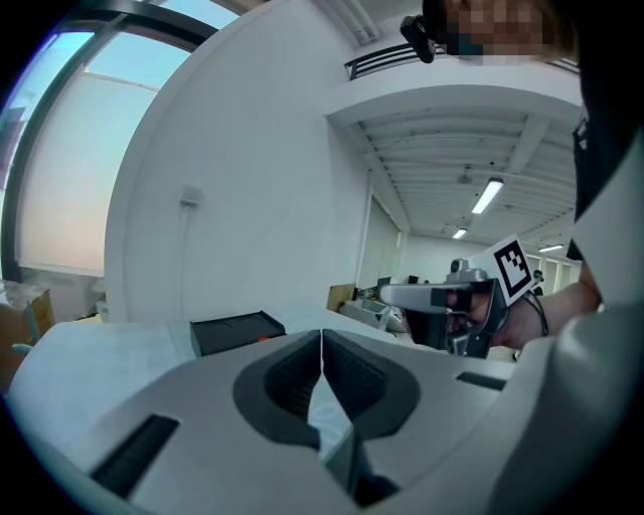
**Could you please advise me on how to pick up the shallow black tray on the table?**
Grip its rim and keep it level.

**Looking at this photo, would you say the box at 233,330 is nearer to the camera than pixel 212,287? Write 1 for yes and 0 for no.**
1

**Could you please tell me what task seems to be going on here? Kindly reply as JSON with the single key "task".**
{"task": "operating hand-held grippers at a table"}

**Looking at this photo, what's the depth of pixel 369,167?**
I'd estimate 1.99 m.

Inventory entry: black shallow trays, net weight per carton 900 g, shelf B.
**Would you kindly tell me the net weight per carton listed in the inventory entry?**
The listed net weight per carton is 900 g.

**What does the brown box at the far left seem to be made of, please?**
It seems to be made of cardboard.

